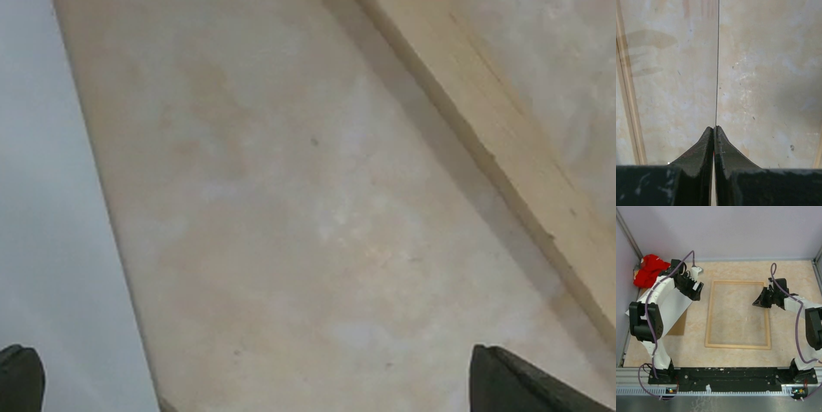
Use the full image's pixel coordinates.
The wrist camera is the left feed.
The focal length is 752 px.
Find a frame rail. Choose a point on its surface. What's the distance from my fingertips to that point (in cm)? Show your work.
Where the fingertips would meet: pixel (253, 363), depth ≈ 14.9 cm
Frame rail: pixel (478, 110), depth ≈ 21.5 cm
Forward = object depth − fingertip depth = 21.5 − 14.9 = 6.6 cm
Right of the fingertips ≈ 6.5 cm
Down from the fingertips ≈ -6.4 cm
Straight-line distance = √(forward² + right² + down²) = √(6.6² + 6.5² + (-6.4)²) = 11.3 cm
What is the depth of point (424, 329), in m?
0.254
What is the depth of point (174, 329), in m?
0.247
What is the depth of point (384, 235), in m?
0.244
